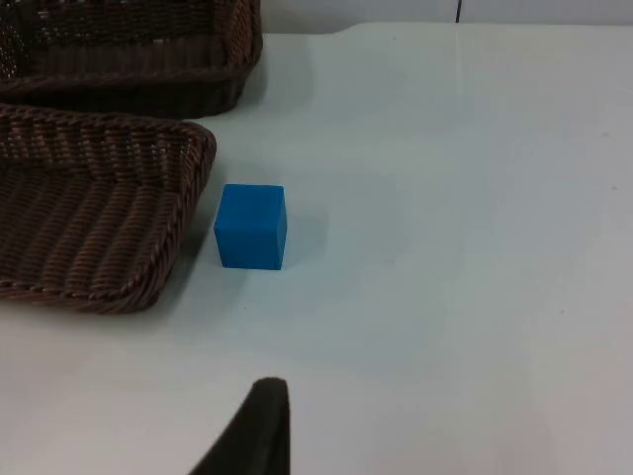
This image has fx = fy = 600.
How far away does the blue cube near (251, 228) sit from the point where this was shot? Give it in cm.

I'd say 46.0 cm.

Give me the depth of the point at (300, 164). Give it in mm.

The camera is 575 mm from the point at (300, 164).

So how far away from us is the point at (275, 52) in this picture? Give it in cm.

Maybe 69.8 cm.

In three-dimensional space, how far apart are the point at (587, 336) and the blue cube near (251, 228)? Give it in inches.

10.2 in or so.

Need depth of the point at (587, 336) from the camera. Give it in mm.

That's 442 mm.

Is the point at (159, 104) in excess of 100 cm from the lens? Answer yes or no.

No.

